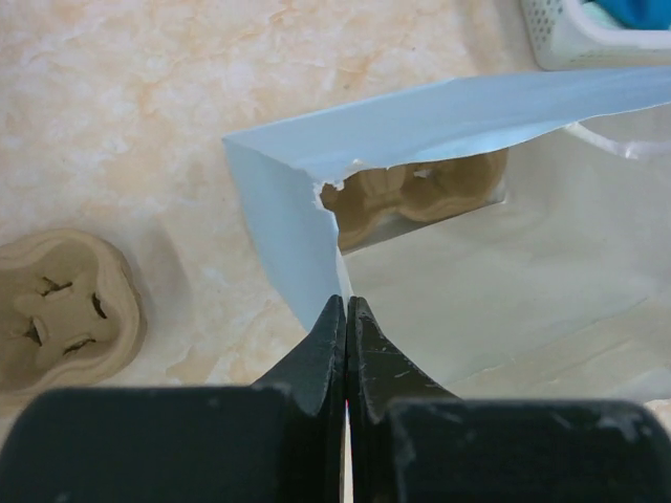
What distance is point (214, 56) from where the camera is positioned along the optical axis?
1.406ft

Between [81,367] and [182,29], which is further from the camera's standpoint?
[182,29]

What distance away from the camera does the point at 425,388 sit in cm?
7.9

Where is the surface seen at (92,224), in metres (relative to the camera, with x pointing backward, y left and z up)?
(-0.380, 0.201, 0.022)

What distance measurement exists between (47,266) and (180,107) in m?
0.181

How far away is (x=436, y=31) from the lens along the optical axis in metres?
0.474

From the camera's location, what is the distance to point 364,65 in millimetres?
452

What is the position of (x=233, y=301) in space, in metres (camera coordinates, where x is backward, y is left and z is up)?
(-0.384, 0.086, -0.042)

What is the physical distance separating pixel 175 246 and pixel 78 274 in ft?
0.249

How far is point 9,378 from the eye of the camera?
29.4cm

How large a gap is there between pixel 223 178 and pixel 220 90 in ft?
0.285

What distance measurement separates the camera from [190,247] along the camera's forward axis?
1.273ft

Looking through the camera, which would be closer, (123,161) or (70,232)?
(70,232)

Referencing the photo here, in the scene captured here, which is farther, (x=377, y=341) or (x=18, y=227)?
(x=18, y=227)

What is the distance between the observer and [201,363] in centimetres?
37.0

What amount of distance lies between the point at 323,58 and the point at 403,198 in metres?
0.175

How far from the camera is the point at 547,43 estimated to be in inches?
17.55
